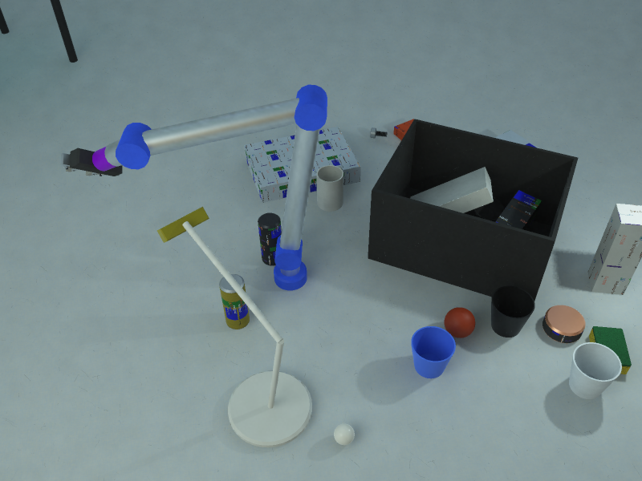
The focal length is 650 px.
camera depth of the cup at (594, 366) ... 1.35m
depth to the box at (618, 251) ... 1.42m
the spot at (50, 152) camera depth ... 1.93m
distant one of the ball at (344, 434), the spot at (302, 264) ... The spot at (302, 264)
